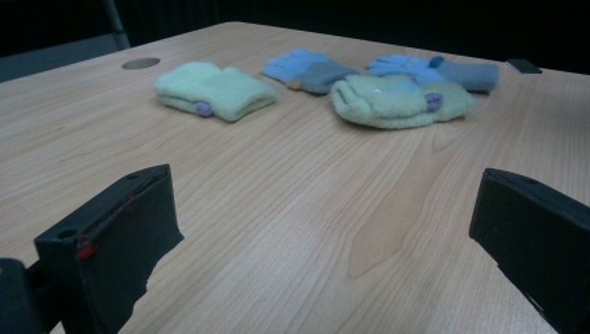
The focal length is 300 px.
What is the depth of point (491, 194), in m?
0.080
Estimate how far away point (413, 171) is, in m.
0.205
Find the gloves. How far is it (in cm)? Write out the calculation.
Position in the image: (213, 89)
Edges: (159, 78), (272, 104)
Apparent size = √((272 - 159)² + (104 - 78)²) = 116 px
Physical size ≈ 11.4 cm
Depth = focal length · physical size / apparent size = 300 · 11.4 / 116 = 29.5 cm
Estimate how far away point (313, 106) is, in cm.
28.9
